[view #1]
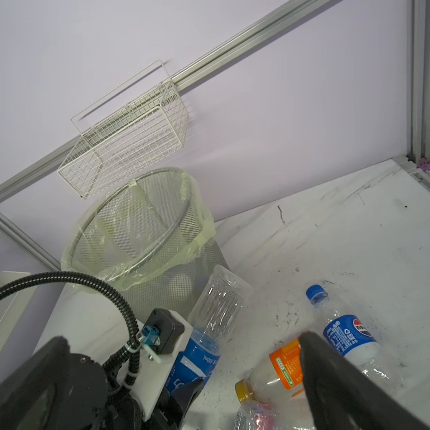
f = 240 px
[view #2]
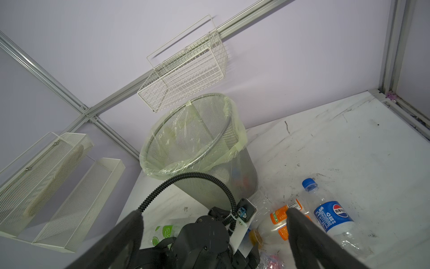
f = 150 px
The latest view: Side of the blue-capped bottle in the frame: right.
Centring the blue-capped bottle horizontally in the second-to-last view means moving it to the left.
